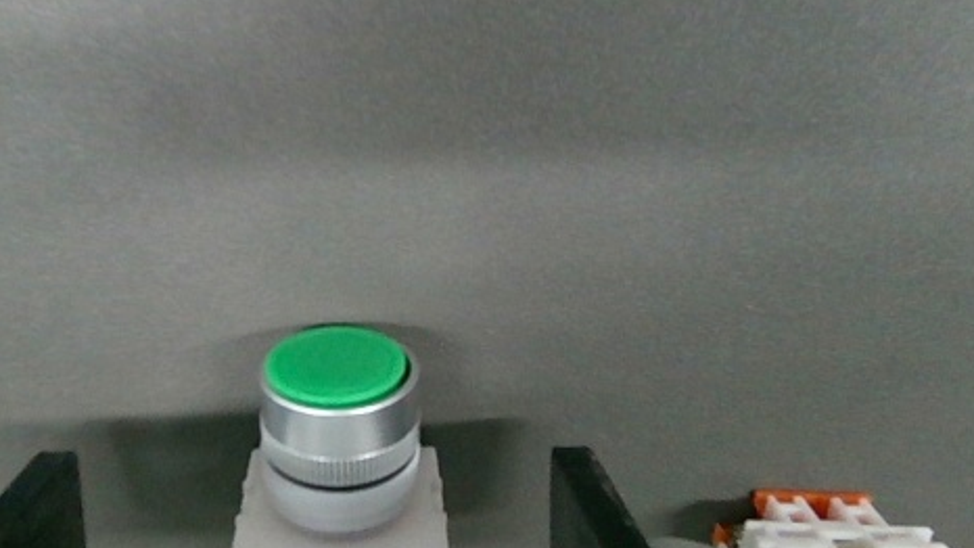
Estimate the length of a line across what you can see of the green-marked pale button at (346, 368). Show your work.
Physical span ~ 2.4 cm
Edges: (266, 368), (408, 368)
Span in pixels = 408 - 266 = 142 px
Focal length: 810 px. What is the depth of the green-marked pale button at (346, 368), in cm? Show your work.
Depth = focal length * physical span / span in pixels = 810 * 2.4 / 142 = 13.7 cm
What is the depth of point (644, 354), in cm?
15.5
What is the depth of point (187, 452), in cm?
16.1
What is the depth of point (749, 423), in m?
0.16
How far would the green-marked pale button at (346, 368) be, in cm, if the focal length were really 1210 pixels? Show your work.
Depth = focal length * physical span / span in pixels = 1210 * 2.4 / 142 = 20.5 cm
